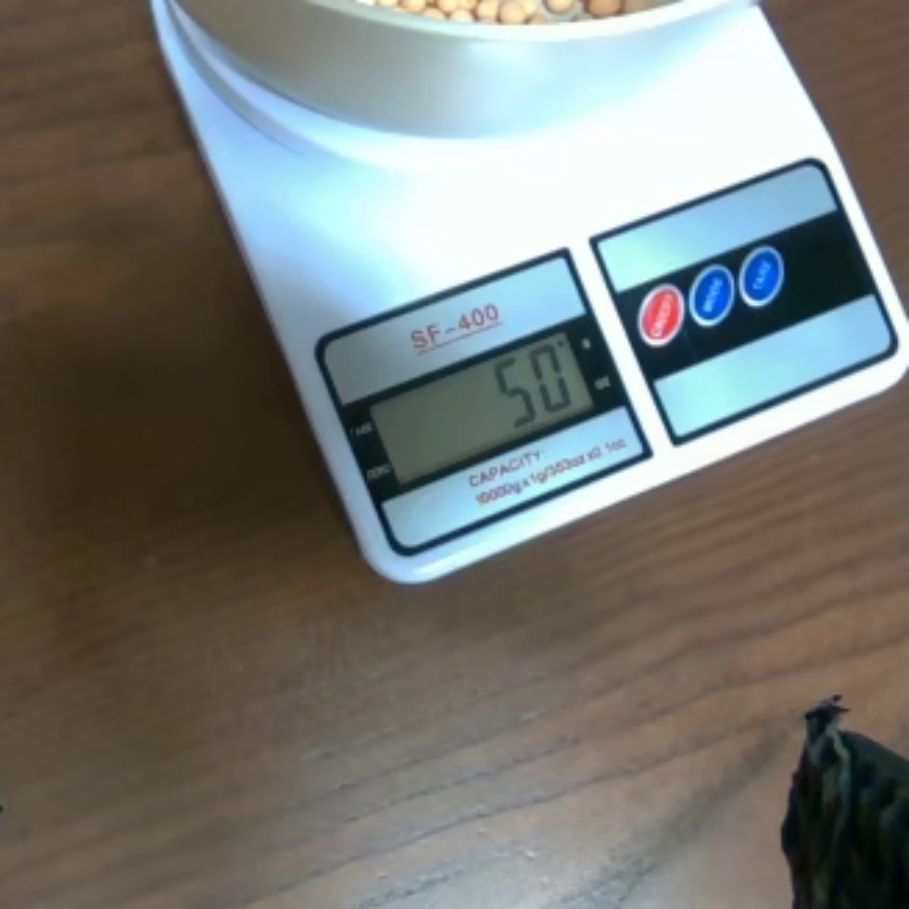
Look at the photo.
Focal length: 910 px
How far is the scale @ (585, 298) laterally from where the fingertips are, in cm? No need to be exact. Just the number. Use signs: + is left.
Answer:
-5
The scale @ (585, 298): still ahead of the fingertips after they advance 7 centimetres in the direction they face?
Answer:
yep
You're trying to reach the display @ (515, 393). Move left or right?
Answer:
right
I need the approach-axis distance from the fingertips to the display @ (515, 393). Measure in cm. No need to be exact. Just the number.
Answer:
13
